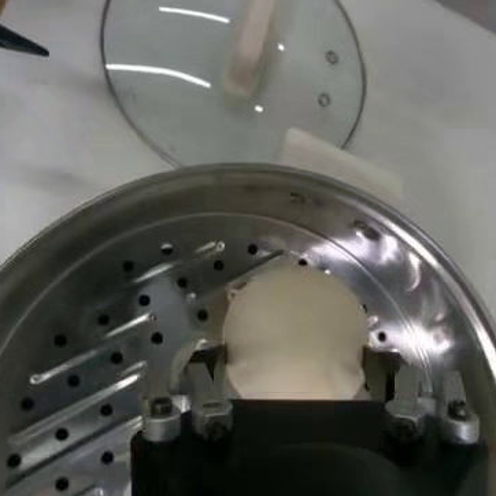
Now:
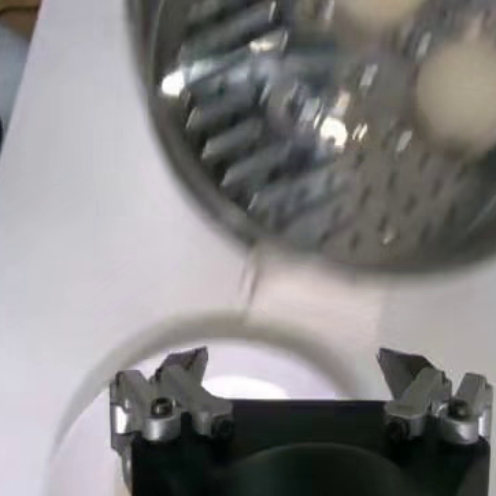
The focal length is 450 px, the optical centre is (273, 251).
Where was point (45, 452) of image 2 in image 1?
out of view
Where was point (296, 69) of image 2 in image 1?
hidden
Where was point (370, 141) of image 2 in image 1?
out of view
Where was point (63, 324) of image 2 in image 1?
out of view
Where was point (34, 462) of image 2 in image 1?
out of view
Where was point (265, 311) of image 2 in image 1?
out of view
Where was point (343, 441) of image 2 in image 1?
on the gripper
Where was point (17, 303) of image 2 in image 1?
out of view
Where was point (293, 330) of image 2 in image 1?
out of view
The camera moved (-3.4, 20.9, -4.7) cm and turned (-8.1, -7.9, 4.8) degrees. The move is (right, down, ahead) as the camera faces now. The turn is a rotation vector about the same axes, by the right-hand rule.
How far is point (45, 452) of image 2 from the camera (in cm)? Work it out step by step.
Same point in image 1: out of view, so can't triangulate
Estimated depth ≈ 41.5 cm
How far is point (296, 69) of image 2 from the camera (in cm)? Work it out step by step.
Same point in image 1: hidden, so can't triangulate
Estimated depth ≈ 31.7 cm
